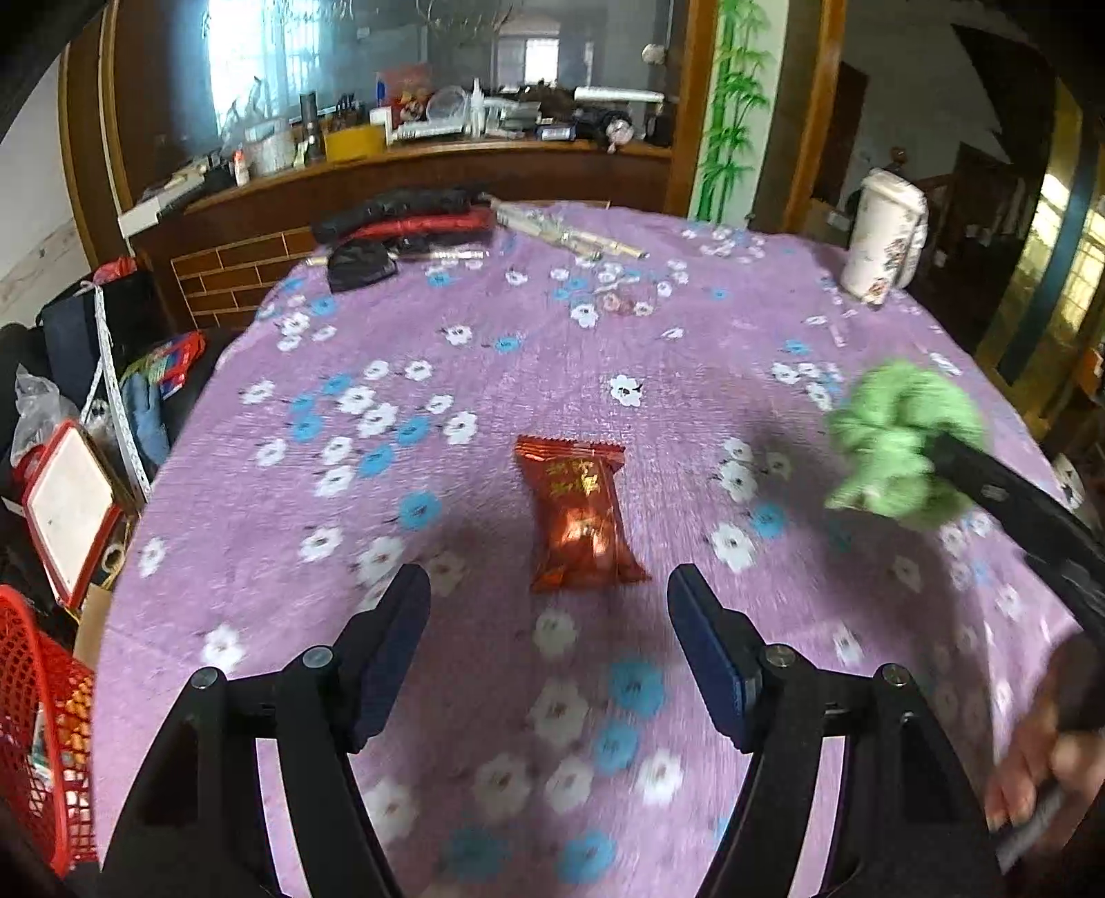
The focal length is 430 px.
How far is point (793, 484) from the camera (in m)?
0.224
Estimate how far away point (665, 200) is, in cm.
63.9
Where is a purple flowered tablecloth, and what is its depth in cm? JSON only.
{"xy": [484, 387], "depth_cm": 26.0}
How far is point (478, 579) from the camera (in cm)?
18.0
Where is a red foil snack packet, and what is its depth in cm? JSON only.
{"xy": [577, 519], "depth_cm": 17.1}
